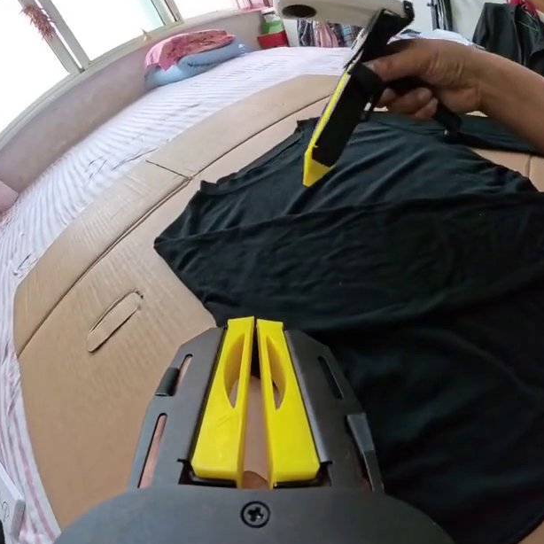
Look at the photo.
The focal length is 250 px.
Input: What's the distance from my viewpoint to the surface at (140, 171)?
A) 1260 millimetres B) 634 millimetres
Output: B)
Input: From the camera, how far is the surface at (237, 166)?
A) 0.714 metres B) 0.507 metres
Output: B)
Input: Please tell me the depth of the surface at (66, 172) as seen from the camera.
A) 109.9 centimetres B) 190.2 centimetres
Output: A)
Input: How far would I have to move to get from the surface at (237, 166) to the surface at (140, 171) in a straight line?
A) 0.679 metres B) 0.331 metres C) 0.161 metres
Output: B)
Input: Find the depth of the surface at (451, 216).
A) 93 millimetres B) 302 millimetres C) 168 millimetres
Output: B)
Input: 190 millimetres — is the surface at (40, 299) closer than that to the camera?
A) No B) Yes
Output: A)
